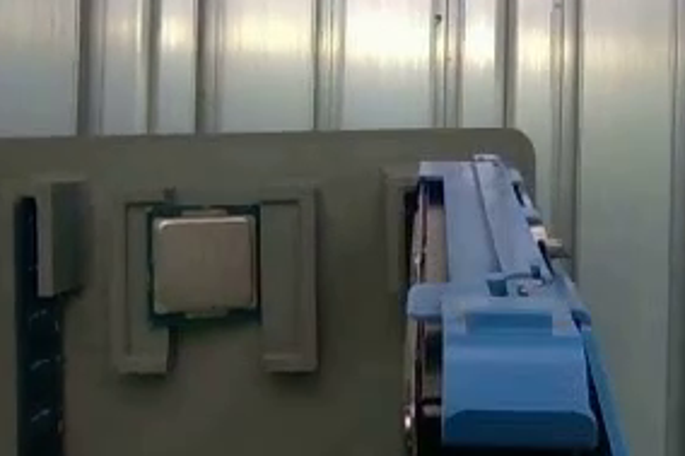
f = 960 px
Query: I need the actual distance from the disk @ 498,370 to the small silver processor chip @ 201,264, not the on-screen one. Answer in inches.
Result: 8.2
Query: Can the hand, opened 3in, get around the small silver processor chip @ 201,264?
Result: yes
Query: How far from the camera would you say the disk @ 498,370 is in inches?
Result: 4.4
